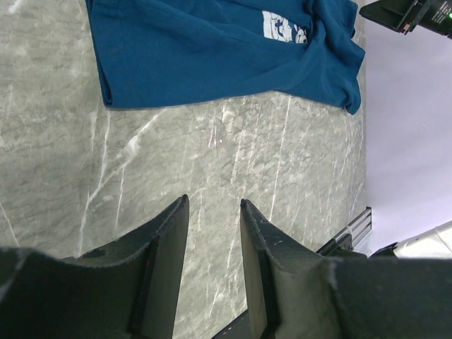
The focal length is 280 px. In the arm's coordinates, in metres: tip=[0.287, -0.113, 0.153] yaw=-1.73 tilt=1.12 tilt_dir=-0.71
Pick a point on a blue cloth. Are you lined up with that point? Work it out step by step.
Blue cloth: at (167, 52)
Spot straight below the gripper: (103, 189)
Gap right in the picture: about 0.056 m
Gap up in the picture: about 0.136 m
Picture right, in the arm's axes = (cos(yaw), sin(yaw)) = (cos(-1.73), sin(-1.73)) = (-0.159, -0.987)
Picture up, in the arm's axes = (-sin(yaw), cos(yaw)) = (0.987, -0.159)
Move = gap right * picture right + gap up * picture up = 0.056 * (-0.159, -0.987) + 0.136 * (0.987, -0.159) = (0.125, -0.077) m
New position = tip + move = (0.287, -0.113) + (0.125, -0.077) = (0.412, -0.190) m
Distance to move = sqrt(0.125^2 + (-0.077)^2) = 0.147 m
Lined up (within 0.02 m)? 0.147 >= 0.02, so no
